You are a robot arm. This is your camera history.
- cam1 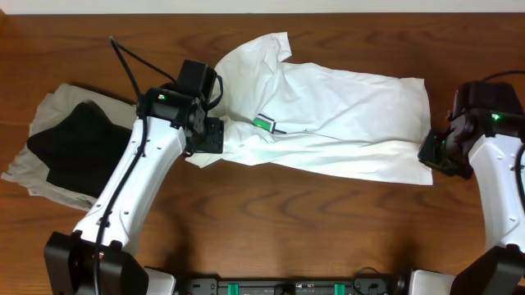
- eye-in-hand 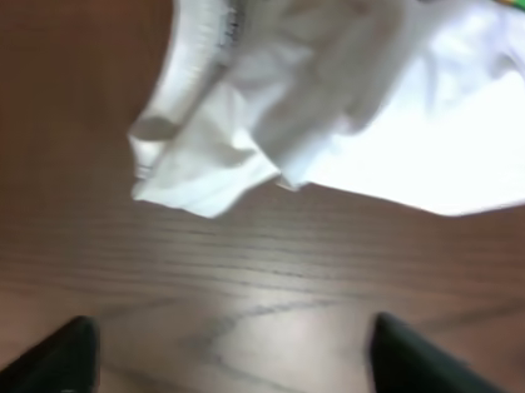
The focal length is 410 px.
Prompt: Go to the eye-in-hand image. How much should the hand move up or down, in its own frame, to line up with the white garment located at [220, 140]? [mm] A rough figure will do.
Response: up: 7

